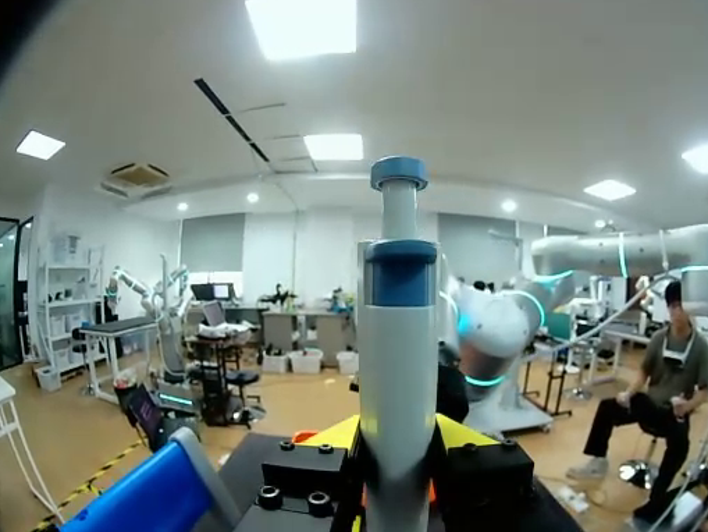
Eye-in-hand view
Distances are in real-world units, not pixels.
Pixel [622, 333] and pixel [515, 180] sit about 2.46 metres from each other.
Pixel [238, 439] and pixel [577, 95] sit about 3.67 metres from each other.
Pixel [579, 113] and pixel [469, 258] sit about 3.92 metres from each other.
